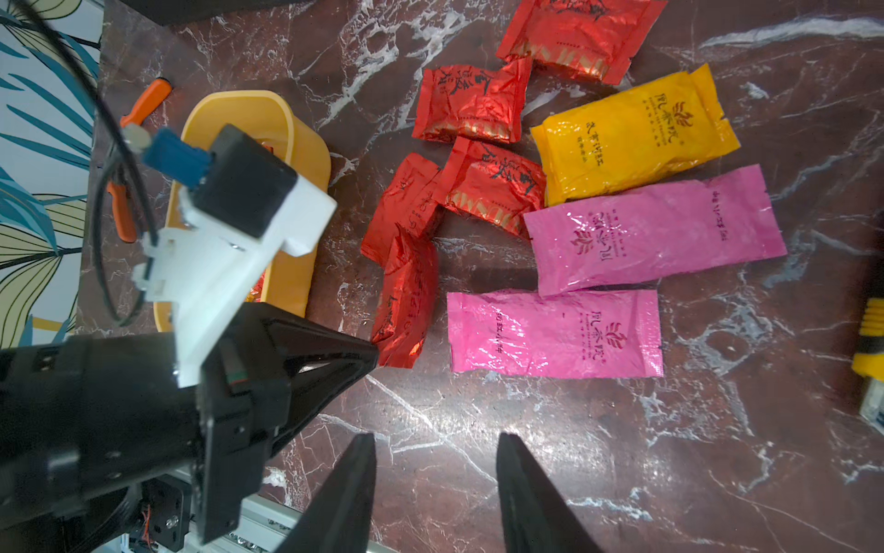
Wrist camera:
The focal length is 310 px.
(1) Would shifting the gripper slightly leftward, as seen by the camera, bring it nearer to the yellow sachet at (624,141)?
Solution: no
(2) If this image were projected onto a thin screen and watched from in front of the screen, would the yellow sachet at (624,141) appear to the right or left of the red sachet at (471,102)?
Solution: right
